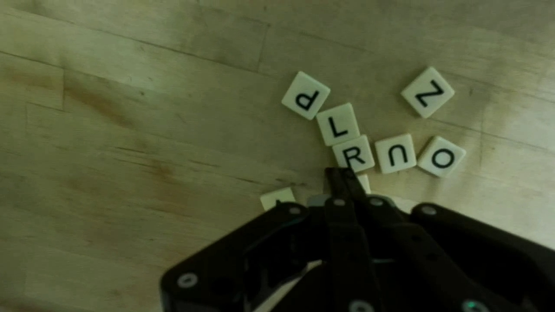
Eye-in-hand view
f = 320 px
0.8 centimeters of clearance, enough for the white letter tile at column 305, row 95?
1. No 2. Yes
1

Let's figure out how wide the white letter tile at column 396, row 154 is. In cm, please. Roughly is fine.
2 centimeters

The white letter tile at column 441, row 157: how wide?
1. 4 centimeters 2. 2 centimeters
2

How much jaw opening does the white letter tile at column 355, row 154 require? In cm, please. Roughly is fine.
2 centimeters

